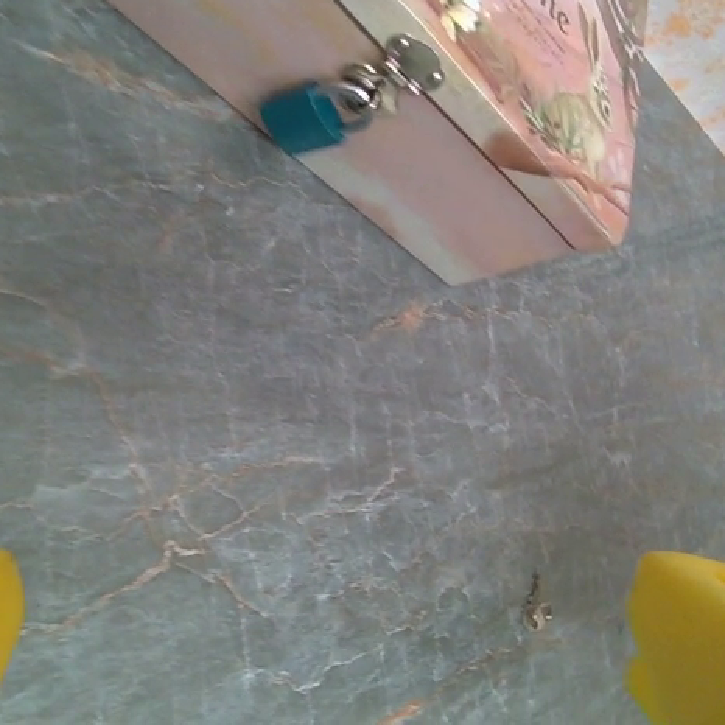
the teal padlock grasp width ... 0.9 inches
